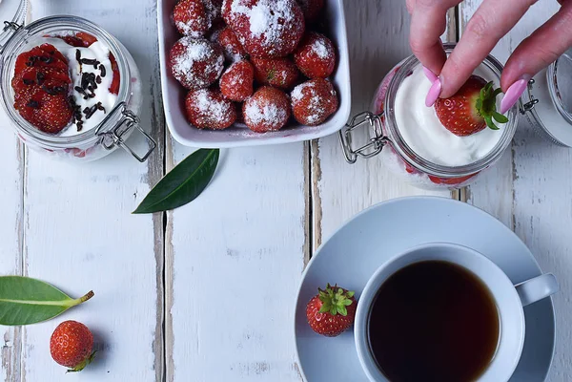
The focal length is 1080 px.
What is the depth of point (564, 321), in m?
0.687
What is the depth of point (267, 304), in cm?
68.8
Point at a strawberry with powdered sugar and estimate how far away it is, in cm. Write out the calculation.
Location: (196, 62)
Endpoints: (171, 53), (221, 72)
Apparent size = √((221 - 171)² + (72 - 53)²) = 53 px
Real size ≈ 3.2 cm
Distance from the camera = focal length × real size / apparent size = 1080 × 3.2 / 53 = 65.2 cm
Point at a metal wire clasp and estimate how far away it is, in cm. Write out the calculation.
Location: (122, 131)
Endpoints: (115, 126), (152, 152)
Apparent size = √((152 - 115)² + (152 - 126)²) = 45 px
Real size ≈ 2.7 cm
Distance from the camera = focal length × real size / apparent size = 1080 × 2.7 / 45 = 64.8 cm
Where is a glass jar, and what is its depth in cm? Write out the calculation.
Location: (402, 151)
Endpoints: (343, 128), (507, 145)
Apparent size = √((507 - 343)² + (145 - 128)²) = 165 px
Real size ≈ 9.8 cm
Distance from the camera = focal length × real size / apparent size = 1080 × 9.8 / 165 = 64.1 cm
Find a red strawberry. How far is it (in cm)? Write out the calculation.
Location: (470, 108)
Endpoints: (440, 120), (501, 92)
Apparent size = √((501 - 440)² + (120 - 92)²) = 67 px
Real size ≈ 3.8 cm
Distance from the camera = focal length × real size / apparent size = 1080 × 3.8 / 67 = 61.3 cm
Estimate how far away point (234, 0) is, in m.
0.625
